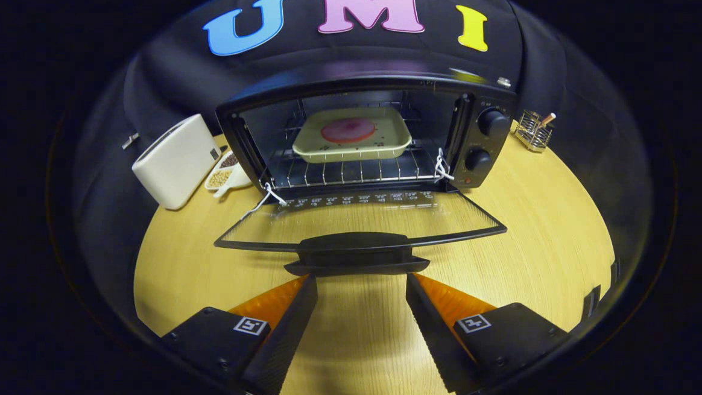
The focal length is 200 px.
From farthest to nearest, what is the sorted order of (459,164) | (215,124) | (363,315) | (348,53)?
(215,124) → (348,53) → (459,164) → (363,315)

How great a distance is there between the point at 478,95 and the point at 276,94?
19.9 cm

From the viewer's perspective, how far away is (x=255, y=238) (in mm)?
251

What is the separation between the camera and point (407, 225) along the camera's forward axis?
247mm

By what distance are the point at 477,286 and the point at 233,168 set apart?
46.9 cm

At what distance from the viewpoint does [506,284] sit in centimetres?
16.5

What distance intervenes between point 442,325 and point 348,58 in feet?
2.355

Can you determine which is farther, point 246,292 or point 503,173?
point 503,173

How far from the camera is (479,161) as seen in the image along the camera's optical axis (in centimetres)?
20.8

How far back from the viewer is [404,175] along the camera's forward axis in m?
0.260

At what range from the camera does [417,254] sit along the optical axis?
21.9 centimetres

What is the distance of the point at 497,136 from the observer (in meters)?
0.175

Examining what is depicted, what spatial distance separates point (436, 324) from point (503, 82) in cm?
48.5

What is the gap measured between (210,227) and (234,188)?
0.326 feet

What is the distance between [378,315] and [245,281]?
0.575ft

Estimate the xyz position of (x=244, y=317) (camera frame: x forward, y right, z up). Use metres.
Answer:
(0.069, -0.054, -0.068)

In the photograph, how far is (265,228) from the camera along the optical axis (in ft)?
0.870

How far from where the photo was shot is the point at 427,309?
88 millimetres

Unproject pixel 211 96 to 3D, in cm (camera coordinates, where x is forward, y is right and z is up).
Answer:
(49.6, -52.5, 43.1)

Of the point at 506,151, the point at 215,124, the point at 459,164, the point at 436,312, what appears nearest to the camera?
the point at 436,312

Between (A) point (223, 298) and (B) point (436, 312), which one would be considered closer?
(B) point (436, 312)

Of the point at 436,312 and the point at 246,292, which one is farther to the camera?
the point at 246,292

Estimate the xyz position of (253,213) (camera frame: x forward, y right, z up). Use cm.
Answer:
(28.3, -15.3, -2.8)
